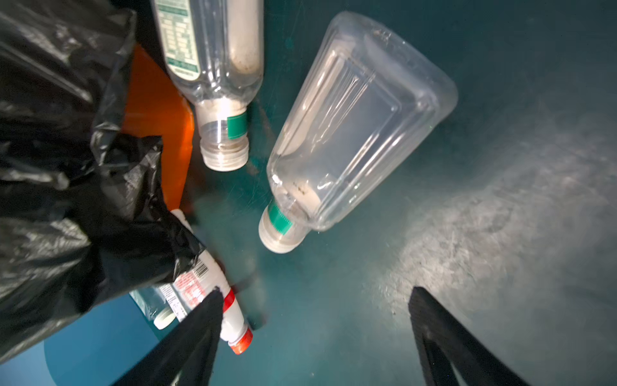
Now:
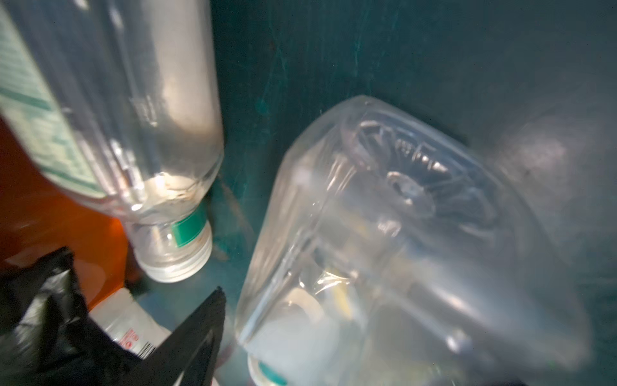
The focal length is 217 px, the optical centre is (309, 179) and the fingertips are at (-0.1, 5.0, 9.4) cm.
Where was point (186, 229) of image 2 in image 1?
[235, 126]
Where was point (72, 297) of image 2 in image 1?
[156, 183]
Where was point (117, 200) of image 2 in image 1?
[204, 80]
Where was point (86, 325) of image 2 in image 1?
[161, 203]
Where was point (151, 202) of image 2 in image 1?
[220, 87]
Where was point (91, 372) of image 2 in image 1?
[161, 233]
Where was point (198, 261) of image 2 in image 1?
[238, 159]
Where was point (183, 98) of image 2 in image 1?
[245, 26]
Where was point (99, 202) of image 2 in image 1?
[192, 86]
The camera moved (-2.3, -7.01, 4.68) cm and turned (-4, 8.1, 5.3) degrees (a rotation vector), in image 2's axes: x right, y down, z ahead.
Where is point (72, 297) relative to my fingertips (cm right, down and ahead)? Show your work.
In image 1: (156, 183)
Lens distortion: small
Corrected for the turn = (156, 183) rotated by (4, -8.1, -5.3) degrees = (105, 185)
Disparity in y = 185 - 297 = -112 px
Pixels from centre = 185 - 179 = 6 px
Depth = (focal length * move down - pixels from centre * move ahead) / disparity = (217 * (-7.01) - 6 * 4.68) / (-112) = (-1521.17 - 28.08) / (-112) = -1549.25 / (-112) = 13.8 cm
Right of the camera ~ -15.1 cm
Down from the camera ~ 7.0 cm
From the fingertips = (right, down, depth) - fingertips = (-15.1, 7.0, 13.8) - (-0.1, 5.0, 9.4) = (-15.0, 2.0, 4.4) cm
If I closed now, would that point be between the fingertips? no
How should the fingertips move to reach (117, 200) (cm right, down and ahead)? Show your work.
In image 1: (204, 80)
Lens distortion: small, but non-square pixels can throw off triangulation
Estimated depth ~ 7.9 cm
Right of the camera = (x - centre x) * depth / focal length = (117 - 309) * 7.9 / 217 = -7.0 cm
Down from the camera = (y - centre y) * depth / focal length = (200 - 179) * 7.9 / 217 = 0.8 cm
From the fingertips = (right, down, depth) - fingertips = (-7.0, 0.8, 7.9) - (-0.1, 5.0, 9.4) = (-6.9, -4.2, -1.5) cm
If I closed now, would that point be between the fingertips? no
